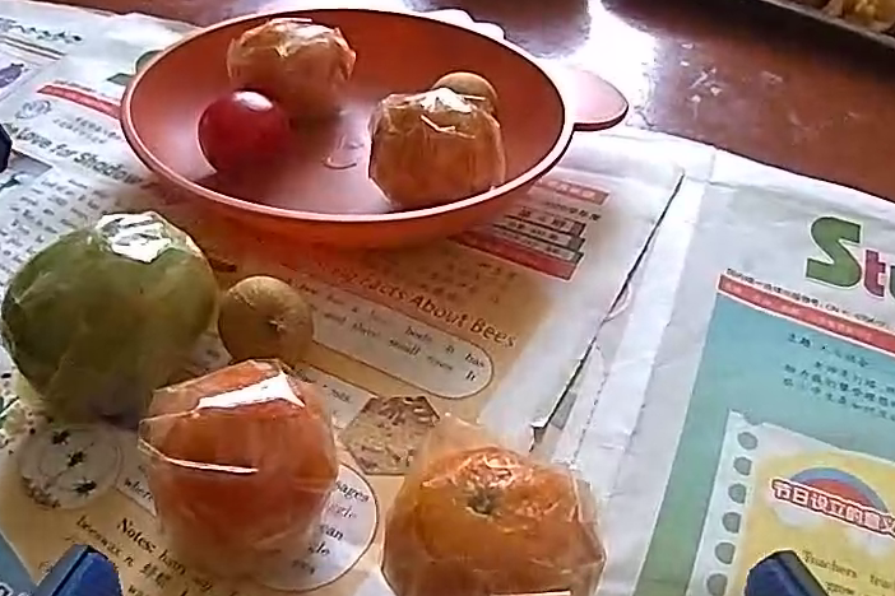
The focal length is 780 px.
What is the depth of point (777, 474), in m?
0.18
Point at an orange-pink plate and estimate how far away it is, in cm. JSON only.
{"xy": [186, 141], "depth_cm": 25.9}
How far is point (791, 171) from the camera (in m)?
0.27
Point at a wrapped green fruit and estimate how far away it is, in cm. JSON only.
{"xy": [110, 313], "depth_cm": 16.3}
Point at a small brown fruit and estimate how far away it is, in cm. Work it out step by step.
Location: (265, 316)
Opposite edges: (218, 316), (313, 326)
Size in pixels = sqrt((313 - 218)^2 + (326 - 316)^2) = 96 px
Actual size: about 2.4 cm
Depth = focal length * actual size / size in pixels = 780 * 2.4 / 96 = 19.5 cm
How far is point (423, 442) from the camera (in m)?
0.18
